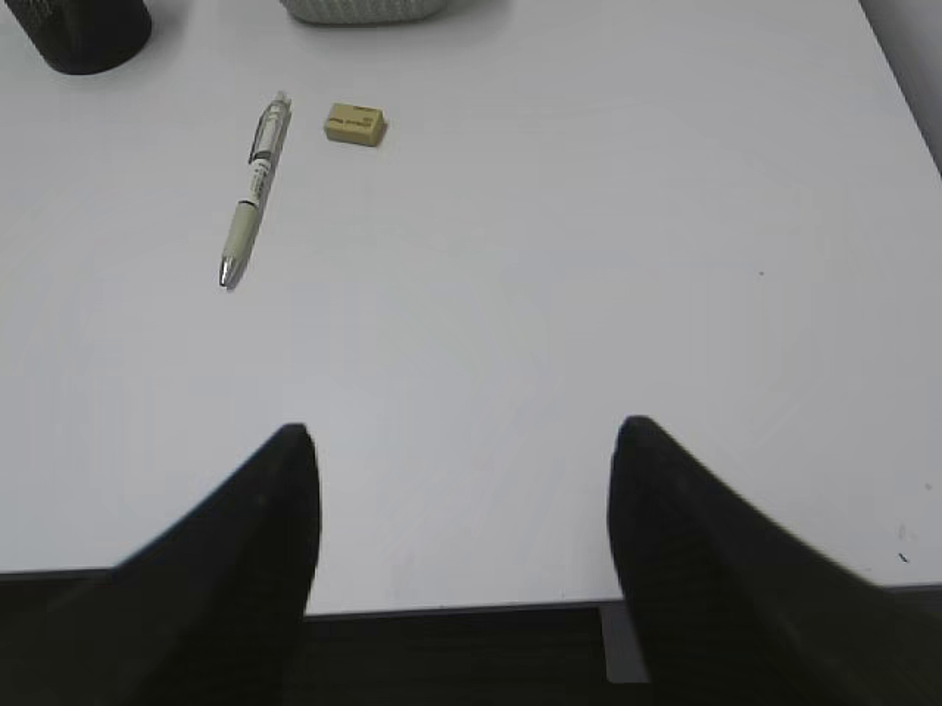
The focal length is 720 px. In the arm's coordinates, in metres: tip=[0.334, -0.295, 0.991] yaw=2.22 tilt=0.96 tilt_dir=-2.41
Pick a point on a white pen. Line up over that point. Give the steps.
White pen: pixel (273, 124)
Going straight down, the gripper lands at: (513, 636)
Error right in the image ≈ -0.134 m
Error up in the image ≈ 0.291 m
Image right, in the arm's axes = (cos(yaw), sin(yaw)) = (cos(2.22), sin(2.22)) = (-0.605, 0.797)
Image up, in the arm's axes = (-sin(yaw), cos(yaw)) = (-0.797, -0.605)
Move = error right × image right + error up × image up = -0.134 × (-0.605, 0.797) + 0.291 × (-0.797, -0.605) = (-0.151, -0.283) m
Target = tip + move = (0.334, -0.295) + (-0.151, -0.283) = (0.183, -0.578) m
Length of the move = √((-0.151)² + (-0.283)²) = 0.321 m
Lined up before moving (within 0.02 m)? 0.321 ≥ 0.02, so no
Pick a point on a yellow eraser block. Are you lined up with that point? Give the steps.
Yellow eraser block: pixel (351, 124)
Going straight down, the gripper lands at: (513, 636)
Error right in the image ≈ -0.085 m
Error up in the image ≈ 0.284 m
Image right, in the arm's axes = (cos(yaw), sin(yaw)) = (cos(2.22), sin(2.22)) = (-0.605, 0.797)
Image up, in the arm's axes = (-sin(yaw), cos(yaw)) = (-0.797, -0.605)
Move = error right × image right + error up × image up = -0.085 × (-0.605, 0.797) + 0.284 × (-0.797, -0.605) = (-0.175, -0.240) m
Target = tip + move = (0.334, -0.295) + (-0.175, -0.240) = (0.159, -0.535) m
Length of the move = √((-0.175)² + (-0.240)²) = 0.297 m
Lined up (within 0.02 m)? 0.297 ≥ 0.02, so no
